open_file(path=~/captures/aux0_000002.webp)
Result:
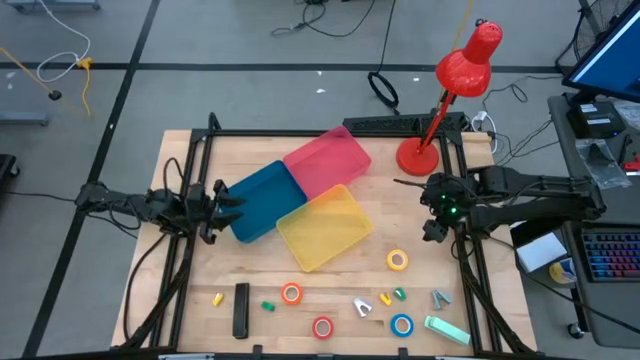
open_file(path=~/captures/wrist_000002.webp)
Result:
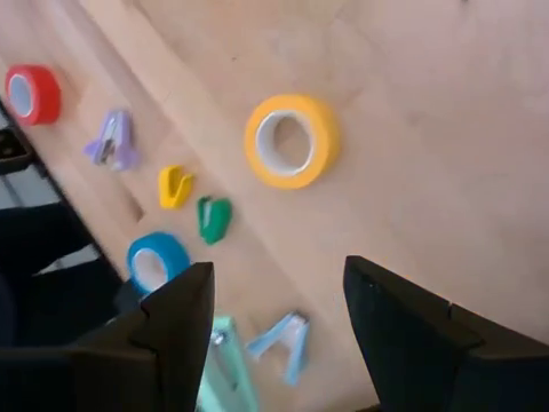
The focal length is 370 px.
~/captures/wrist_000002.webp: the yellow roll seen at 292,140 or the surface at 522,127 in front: The surface at 522,127.
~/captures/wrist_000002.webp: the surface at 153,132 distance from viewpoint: 12.8 inches.
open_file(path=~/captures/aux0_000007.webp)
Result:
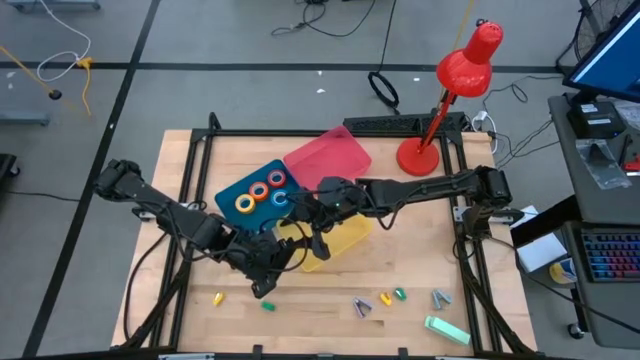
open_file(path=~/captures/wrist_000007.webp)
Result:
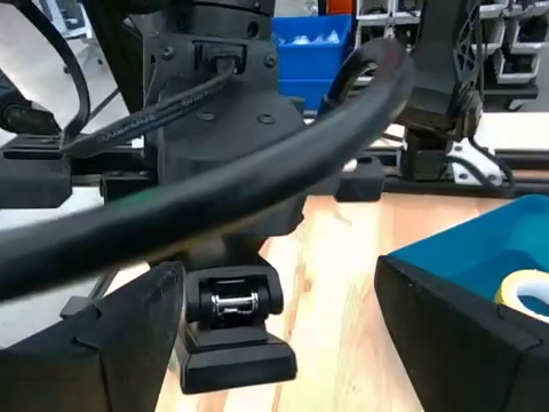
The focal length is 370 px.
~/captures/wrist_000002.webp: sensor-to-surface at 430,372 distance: 2.7 inches.
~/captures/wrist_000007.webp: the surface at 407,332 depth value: 3.6 inches.
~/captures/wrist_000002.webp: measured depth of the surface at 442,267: 9.6 inches.
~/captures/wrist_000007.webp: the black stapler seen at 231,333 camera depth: 4.5 inches.
